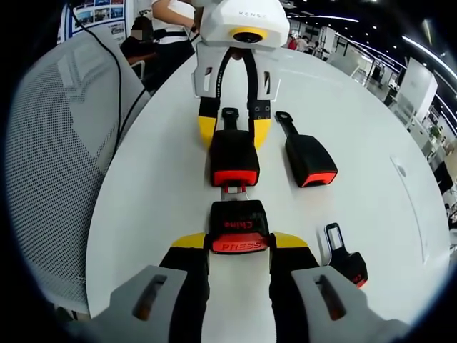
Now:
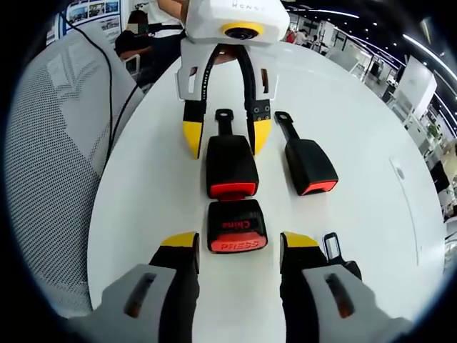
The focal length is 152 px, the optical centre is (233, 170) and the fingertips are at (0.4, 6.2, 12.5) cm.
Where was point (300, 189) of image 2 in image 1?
[300, 181]
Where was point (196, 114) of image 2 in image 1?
[211, 110]
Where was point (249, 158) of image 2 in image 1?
[252, 150]
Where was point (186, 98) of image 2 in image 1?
[201, 95]
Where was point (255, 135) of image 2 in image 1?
[255, 132]
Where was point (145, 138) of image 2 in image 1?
[151, 135]
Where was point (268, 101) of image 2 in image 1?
[269, 102]
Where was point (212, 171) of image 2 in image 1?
[216, 160]
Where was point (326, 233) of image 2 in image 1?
[327, 224]
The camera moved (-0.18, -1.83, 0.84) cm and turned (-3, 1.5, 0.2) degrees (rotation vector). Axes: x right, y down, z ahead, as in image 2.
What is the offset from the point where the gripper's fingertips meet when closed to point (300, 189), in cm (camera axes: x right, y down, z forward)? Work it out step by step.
In image 1: (300, 181)
Lens distortion: too large to triangulate
Depth by eye ≈ 16.0 cm
Right of the camera ≈ 7.7 cm
Down from the camera ≈ 2.2 cm
From the fingertips = (right, down, depth) - fingertips = (7.7, 2.2, 16.0) - (0.4, 6.2, 12.5) = (7.3, -4.0, 3.5) cm
Is that point where the fingertips would close? no
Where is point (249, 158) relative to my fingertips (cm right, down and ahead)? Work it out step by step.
In image 1: (252, 150)
Lens distortion: small
Without the rotation = (252, 150) rotated by (3, -1.5, -0.2) degrees = (248, 142)
Shift in y = 142 - 158 = -16 px
Pixels from centre = 142 - 170 = -28 px
Depth = (focal length · move down - pixels from centre · move ahead) / shift = (152 · (-1.83) - (-28) · 0.84) / (-16) = (-278.16 - (-23.52)) / (-16) = -254.64 / (-16) = 15.9 cm
Right of the camera = (x - centre x) · depth / focal length = (249 - 233) · 15.9 / 152 = 1.7 cm
Down from the camera = (y - centre y) · depth / focal length = (158 - 170) · 15.9 / 152 = -1.3 cm
From the fingertips = (right, down, depth) - fingertips = (1.7, -1.3, 15.9) - (0.4, 6.2, 12.5) = (1.3, -7.5, 3.4) cm
Is that point where the fingertips would close? no
